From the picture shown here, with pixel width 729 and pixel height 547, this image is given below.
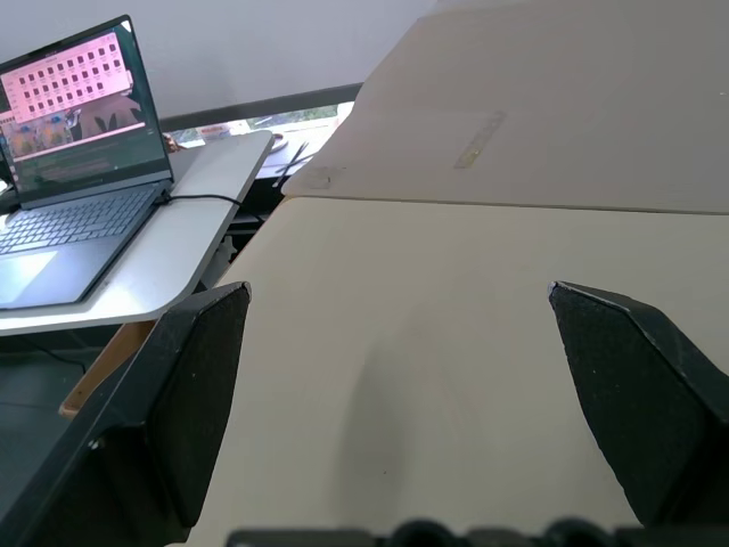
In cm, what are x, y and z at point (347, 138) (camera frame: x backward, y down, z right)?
(-32.1, -9.8, -1.1)

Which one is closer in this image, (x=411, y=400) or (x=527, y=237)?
(x=411, y=400)

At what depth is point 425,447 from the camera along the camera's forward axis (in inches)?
5.21

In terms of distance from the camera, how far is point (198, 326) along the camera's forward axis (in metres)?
0.074

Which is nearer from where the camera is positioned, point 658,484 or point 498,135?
point 658,484

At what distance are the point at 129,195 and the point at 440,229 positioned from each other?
54.4 cm

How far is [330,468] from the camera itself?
13.6cm

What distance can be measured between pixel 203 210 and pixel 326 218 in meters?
0.322

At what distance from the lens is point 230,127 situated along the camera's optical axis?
2.614ft

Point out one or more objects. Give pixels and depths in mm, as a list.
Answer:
- laptop [68,204]: 669 mm

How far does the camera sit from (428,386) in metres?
0.147

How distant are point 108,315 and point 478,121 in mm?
357

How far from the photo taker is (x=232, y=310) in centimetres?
9.1

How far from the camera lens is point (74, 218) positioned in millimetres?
613

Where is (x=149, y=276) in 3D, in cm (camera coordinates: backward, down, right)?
(-44.1, 0.0, -20.9)

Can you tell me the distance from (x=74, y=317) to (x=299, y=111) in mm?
479

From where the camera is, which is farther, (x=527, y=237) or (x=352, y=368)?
(x=527, y=237)

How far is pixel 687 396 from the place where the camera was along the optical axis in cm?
6.2
